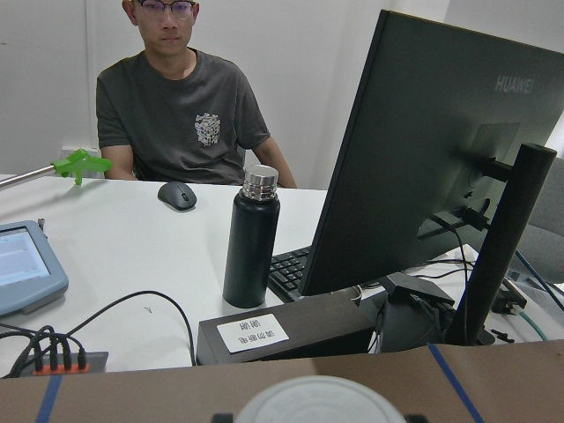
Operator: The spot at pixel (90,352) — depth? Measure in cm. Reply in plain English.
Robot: The camera sees the spot at pixel (90,352) at a depth of 50.8 cm.
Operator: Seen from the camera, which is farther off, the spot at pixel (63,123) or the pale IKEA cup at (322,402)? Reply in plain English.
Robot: Of the spot at pixel (63,123) and the pale IKEA cup at (322,402), the one with the larger depth is the spot at pixel (63,123).
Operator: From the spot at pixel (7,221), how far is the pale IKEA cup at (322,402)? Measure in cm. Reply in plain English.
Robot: Measured point to point, the spot at pixel (7,221) and the pale IKEA cup at (322,402) are 80.6 cm apart.
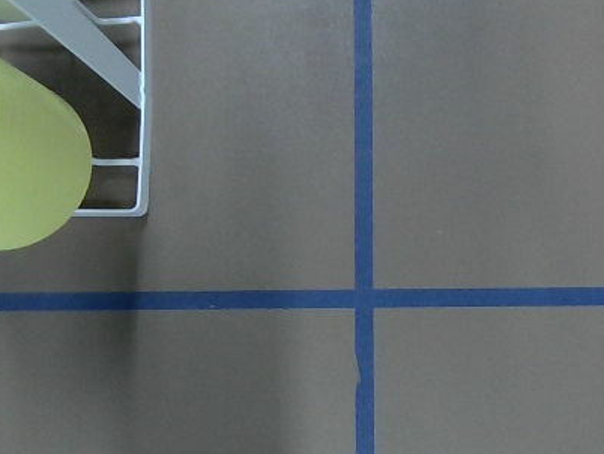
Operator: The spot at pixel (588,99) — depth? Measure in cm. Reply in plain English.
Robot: The camera sees the spot at pixel (588,99) at a depth of 37.0 cm.
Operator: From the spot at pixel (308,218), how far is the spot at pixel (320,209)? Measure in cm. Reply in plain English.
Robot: Measured point to point, the spot at pixel (308,218) and the spot at pixel (320,209) are 0.8 cm apart.
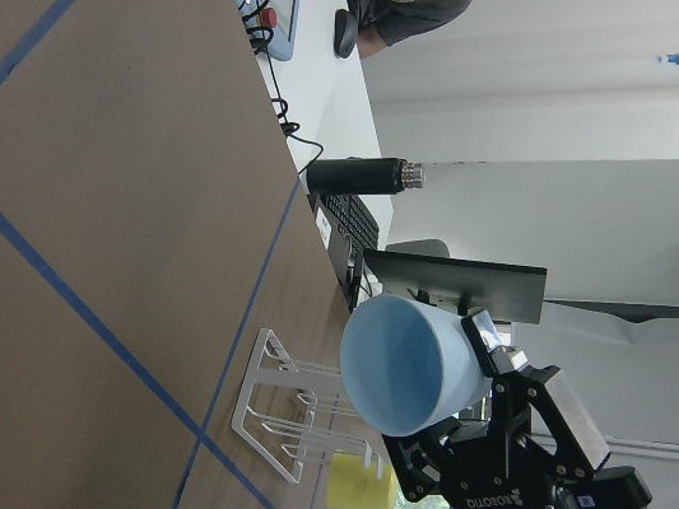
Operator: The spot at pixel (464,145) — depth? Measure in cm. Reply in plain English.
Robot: The camera sees the spot at pixel (464,145) at a depth of 249.3 cm.
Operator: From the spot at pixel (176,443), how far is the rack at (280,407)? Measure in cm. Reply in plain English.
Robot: Measured point to point, the spot at pixel (176,443) and the rack at (280,407) are 25.6 cm apart.
